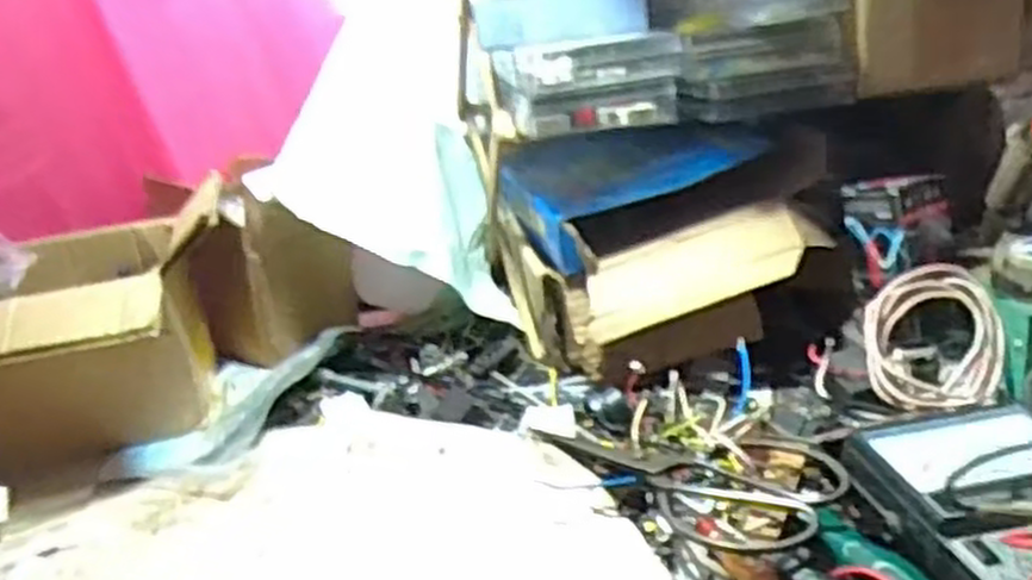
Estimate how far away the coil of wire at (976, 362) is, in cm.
63.4
